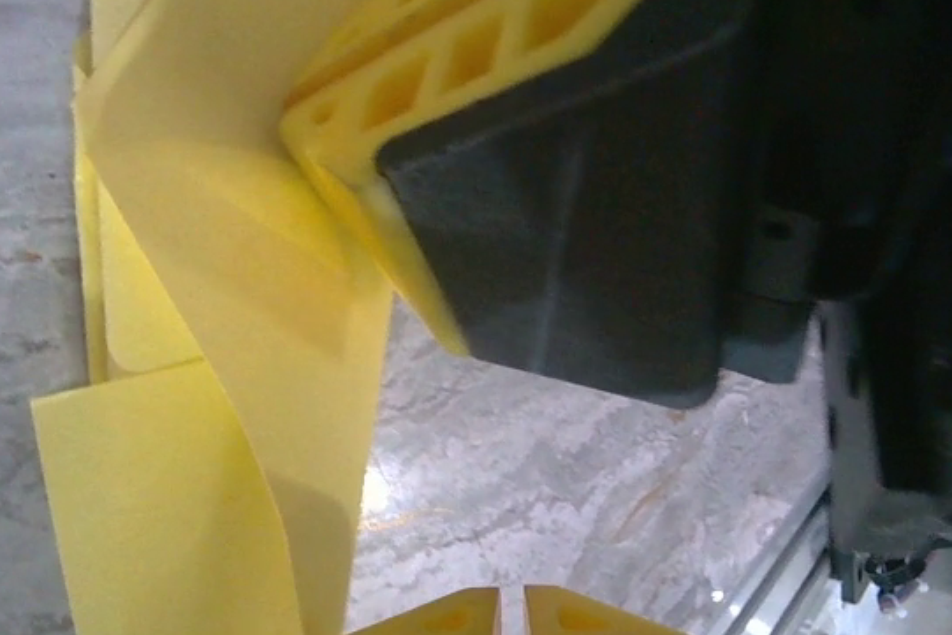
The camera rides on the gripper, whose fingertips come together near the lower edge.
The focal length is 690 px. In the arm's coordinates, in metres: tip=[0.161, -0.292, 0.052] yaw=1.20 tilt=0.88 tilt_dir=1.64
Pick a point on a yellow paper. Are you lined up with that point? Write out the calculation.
Yellow paper: at (176, 565)
Spot straight below the gripper: (367, 561)
Gap right in the picture ≈ -0.030 m
Gap up in the picture ≈ 0.008 m
Picture right, in the arm's axes = (cos(yaw), sin(yaw)) = (cos(1.20), sin(1.20)) = (0.362, 0.932)
Picture up, in the arm's axes = (-sin(yaw), cos(yaw)) = (-0.932, 0.362)
Move = gap right * picture right + gap up * picture up = -0.030 * (0.362, 0.932) + 0.008 * (-0.932, 0.362) = (-0.018, -0.025) m
New position = tip + move = (0.161, -0.292) + (-0.018, -0.025) = (0.143, -0.317) m
Length of the move = sqrt((-0.018)^2 + (-0.025)^2) = 0.031 m
Lined up (within 0.02 m)? 0.031 >= 0.02, so no
